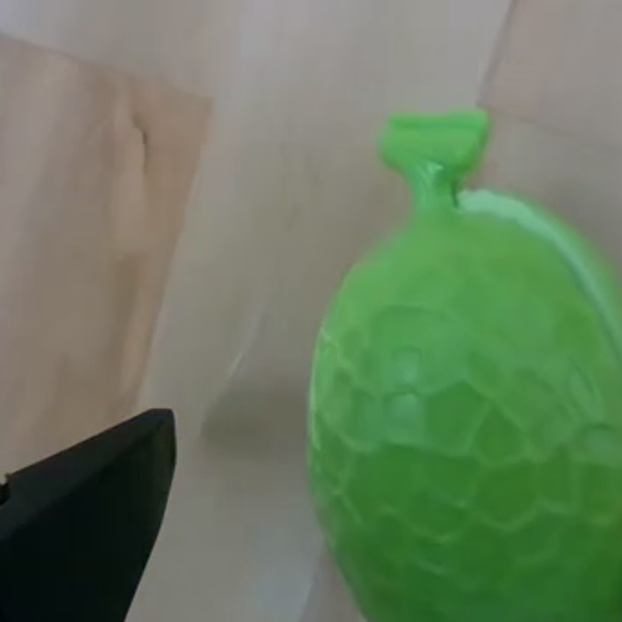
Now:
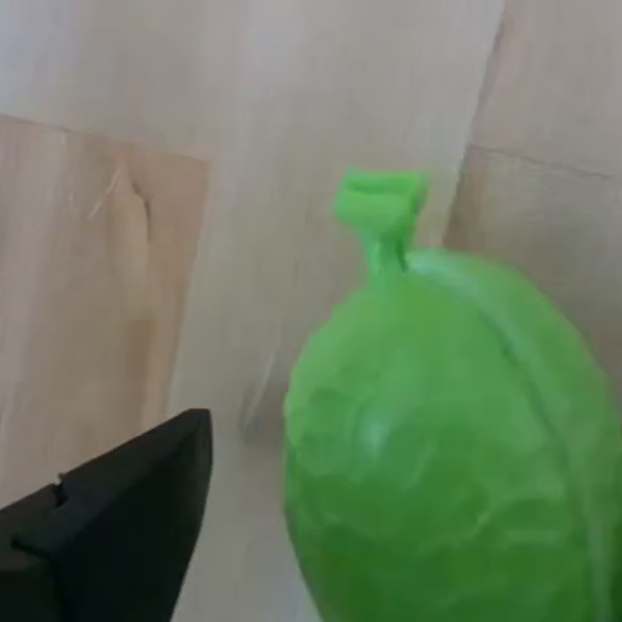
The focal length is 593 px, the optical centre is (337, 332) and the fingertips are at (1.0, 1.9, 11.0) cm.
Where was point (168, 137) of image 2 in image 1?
[171, 72]
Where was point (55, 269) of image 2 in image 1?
[46, 196]
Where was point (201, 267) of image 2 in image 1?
[196, 208]
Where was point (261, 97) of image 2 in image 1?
[268, 40]
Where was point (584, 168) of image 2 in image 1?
[591, 139]
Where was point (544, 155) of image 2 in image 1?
[552, 124]
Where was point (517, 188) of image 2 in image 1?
[523, 154]
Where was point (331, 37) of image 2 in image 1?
out of view
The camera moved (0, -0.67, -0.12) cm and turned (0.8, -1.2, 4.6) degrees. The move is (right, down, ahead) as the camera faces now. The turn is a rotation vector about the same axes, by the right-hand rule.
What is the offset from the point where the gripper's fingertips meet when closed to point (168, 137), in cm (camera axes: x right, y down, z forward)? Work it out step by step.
Same point in image 1: (171, 72)
Lens distortion: small
Without the rotation = (171, 72) rotated by (-0.8, 1.2, -4.6) degrees = (166, 97)
Disparity in y = 97 - 137 = -40 px
Pixels from centre = 97 - 332 = -235 px
Depth = (focal length * move down - pixels from centre * move ahead) / disparity = (593 * (-0.67) - (-235) * (-0.12)) / (-40) = (-397.31 - 28.2) / (-40) = -425.51 / (-40) = 10.6 cm
Right of the camera = (x - centre x) * depth / focal length = (168 - 337) * 10.6 / 593 = -3.0 cm
Down from the camera = (y - centre y) * depth / focal length = (137 - 332) * 10.6 / 593 = -3.5 cm
Offset = (right, down, depth) - fingertips = (-3.0, -3.5, 10.6) - (1.0, 1.9, 11.0) = (-4.0, -5.4, -0.4) cm
Between the fingers? no
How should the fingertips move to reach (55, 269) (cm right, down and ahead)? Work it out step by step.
Same point in image 1: (46, 196)
Lens distortion: small
Without the rotation = (46, 196) rotated by (-0.8, 1.2, -4.6) degrees = (53, 229)
Disparity in y = 229 - 269 = -40 px
Pixels from centre = 229 - 332 = -103 px
Depth = (focal length * move down - pixels from centre * move ahead) / disparity = (593 * (-0.67) - (-103) * (-0.12)) / (-40) = (-397.31 - 12.36) / (-40) = -409.67 / (-40) = 10.2 cm
Right of the camera = (x - centre x) * depth / focal length = (55 - 337) * 10.2 / 593 = -4.9 cm
Down from the camera = (y - centre y) * depth / focal length = (269 - 332) * 10.2 / 593 = -1.1 cm
Offset = (right, down, depth) - fingertips = (-4.9, -1.1, 10.2) - (1.0, 1.9, 11.0) = (-5.9, -3.0, -0.8) cm
Between the fingers? no
